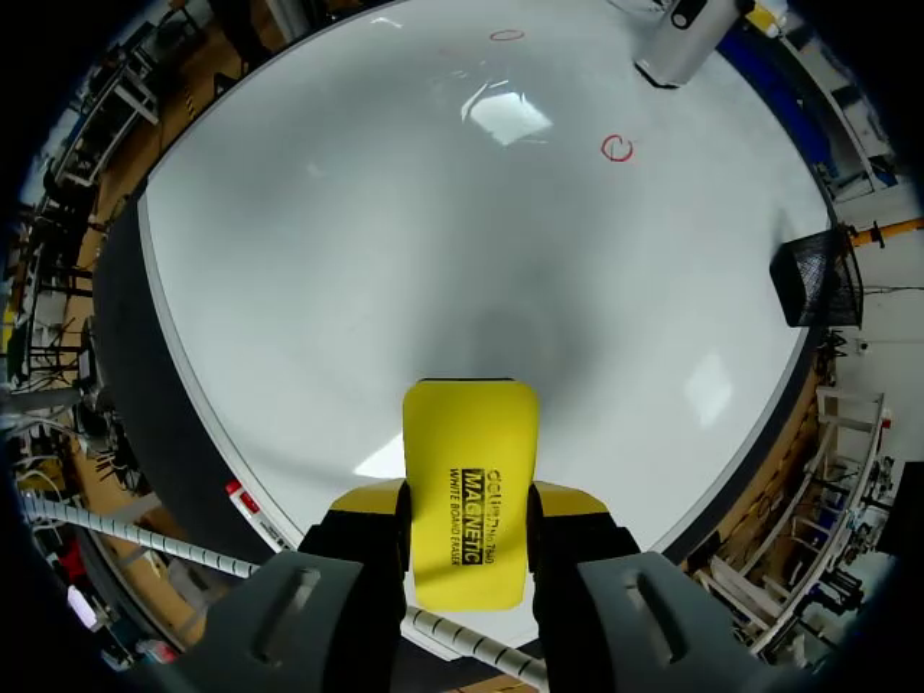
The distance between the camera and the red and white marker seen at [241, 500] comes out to 15 cm.
